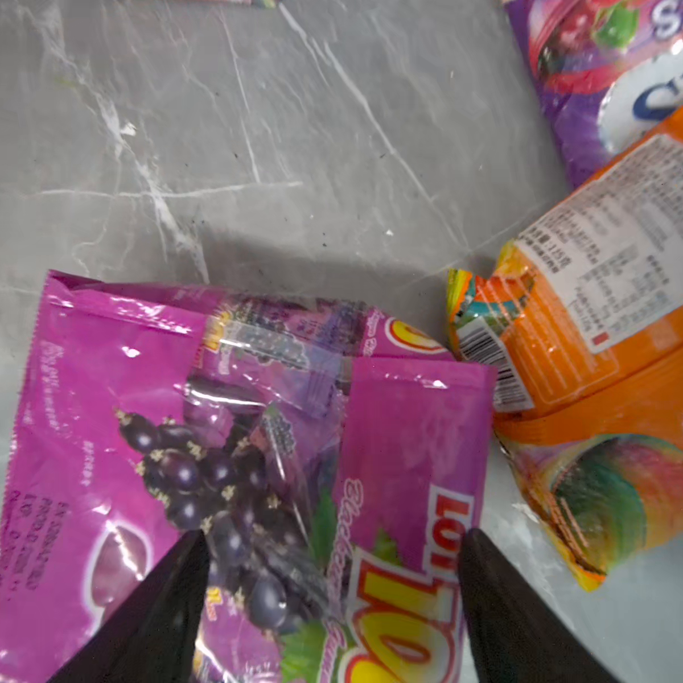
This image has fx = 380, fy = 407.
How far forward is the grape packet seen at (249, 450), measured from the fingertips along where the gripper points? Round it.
3 centimetres

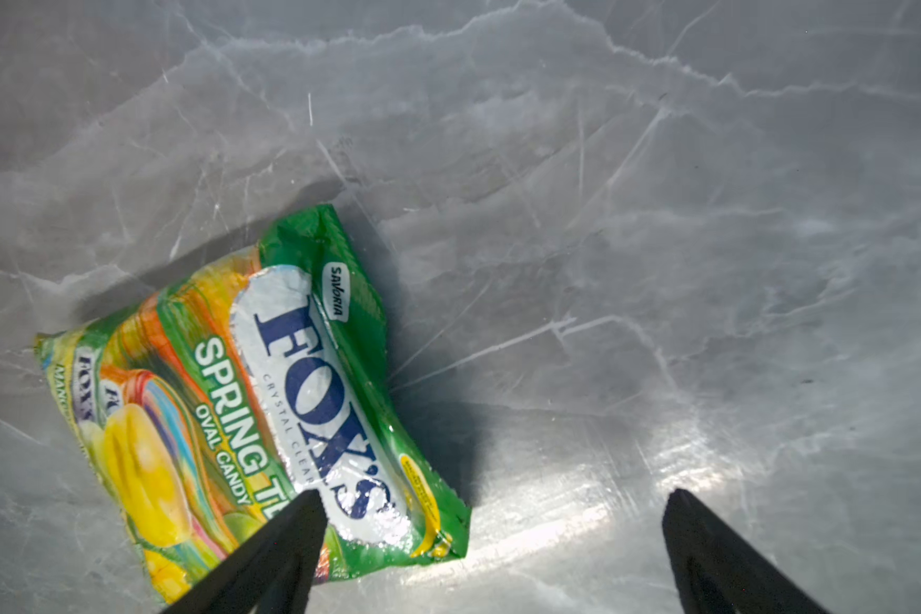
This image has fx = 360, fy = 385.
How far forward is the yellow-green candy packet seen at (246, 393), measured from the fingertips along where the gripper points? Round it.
4 centimetres

